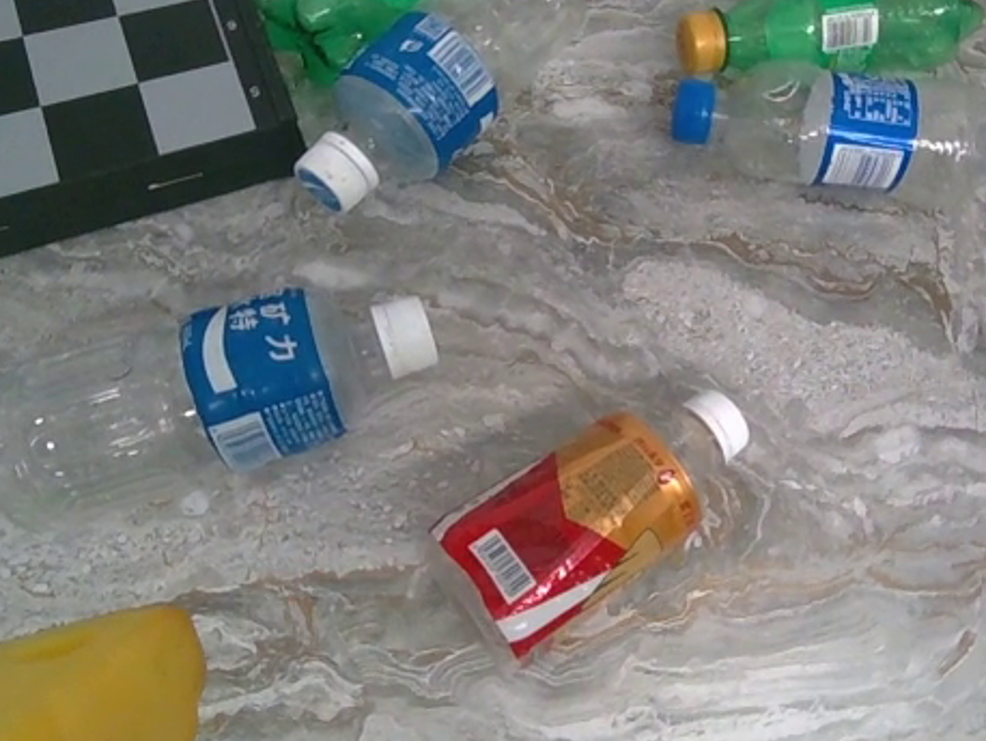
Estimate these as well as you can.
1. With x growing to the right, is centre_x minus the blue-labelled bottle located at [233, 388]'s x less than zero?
no
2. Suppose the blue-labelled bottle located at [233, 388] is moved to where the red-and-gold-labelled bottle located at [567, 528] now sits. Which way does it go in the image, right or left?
right
